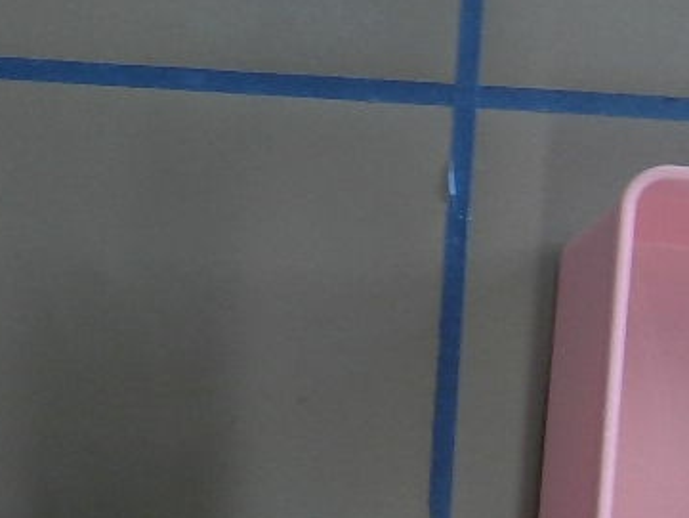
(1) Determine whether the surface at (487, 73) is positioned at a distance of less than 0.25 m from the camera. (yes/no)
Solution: no
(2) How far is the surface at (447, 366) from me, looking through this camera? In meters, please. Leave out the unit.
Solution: 0.389
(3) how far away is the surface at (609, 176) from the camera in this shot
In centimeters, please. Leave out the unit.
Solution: 39.9
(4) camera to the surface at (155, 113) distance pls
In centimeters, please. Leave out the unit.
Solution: 39.3
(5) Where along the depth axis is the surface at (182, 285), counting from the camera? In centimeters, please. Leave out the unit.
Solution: 38.7
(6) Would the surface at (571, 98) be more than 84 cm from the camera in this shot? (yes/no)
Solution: no
